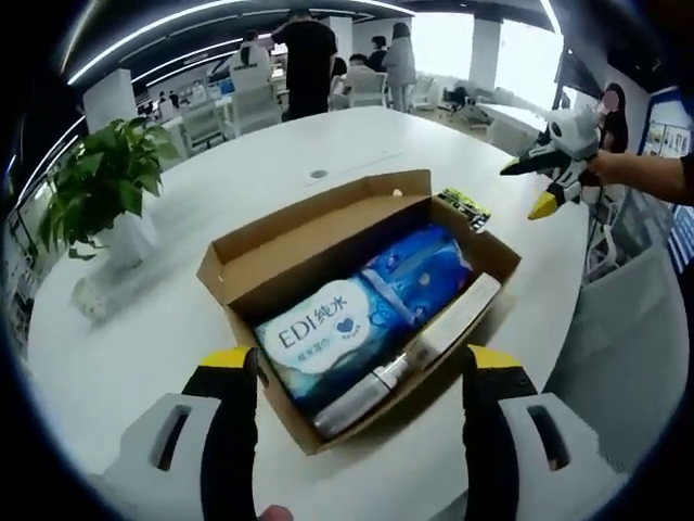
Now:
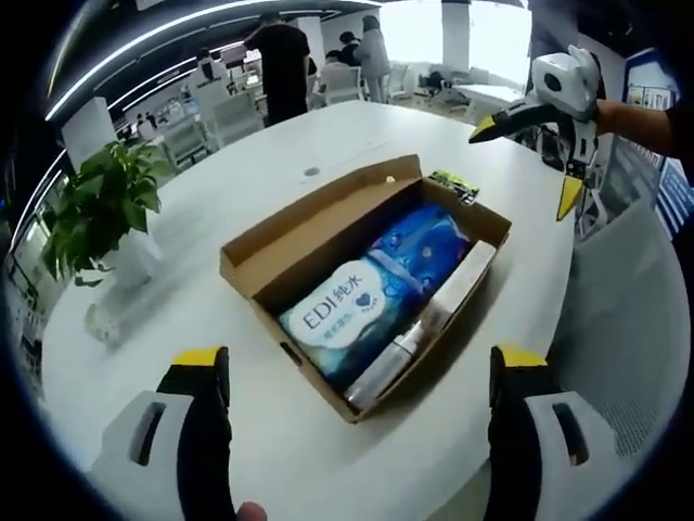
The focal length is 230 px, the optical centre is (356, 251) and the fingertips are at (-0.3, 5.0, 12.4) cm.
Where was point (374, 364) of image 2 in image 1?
[347, 394]
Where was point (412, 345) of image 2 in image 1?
[392, 379]
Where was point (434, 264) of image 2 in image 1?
[430, 292]
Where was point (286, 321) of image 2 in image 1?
[262, 335]
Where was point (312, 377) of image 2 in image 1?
[277, 400]
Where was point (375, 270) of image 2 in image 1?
[364, 293]
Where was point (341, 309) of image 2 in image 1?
[320, 332]
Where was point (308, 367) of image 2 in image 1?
[275, 389]
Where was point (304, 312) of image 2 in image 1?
[281, 328]
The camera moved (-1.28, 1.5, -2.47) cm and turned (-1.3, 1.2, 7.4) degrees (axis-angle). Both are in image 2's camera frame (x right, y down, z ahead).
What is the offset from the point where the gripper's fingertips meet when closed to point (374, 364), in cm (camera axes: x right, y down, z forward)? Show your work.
In image 1: (347, 394)
Lens distortion: too large to triangulate
Depth ≈ 21.5 cm
Right of the camera ≈ 1.8 cm
Down from the camera ≈ 11.5 cm
Offset = (right, down, depth) - fingertips = (1.8, 11.5, 21.5) - (-0.3, 5.0, 12.4) = (2.1, 6.5, 9.1) cm
Between the fingers? no
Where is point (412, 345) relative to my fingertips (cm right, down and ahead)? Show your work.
In image 1: (392, 379)
Lens distortion: too large to triangulate
Depth ≈ 22.6 cm
Right of the camera ≈ 6.0 cm
Down from the camera ≈ 10.1 cm
Offset = (right, down, depth) - fingertips = (6.0, 10.1, 22.6) - (-0.3, 5.0, 12.4) = (6.3, 5.1, 10.2) cm
Between the fingers? no
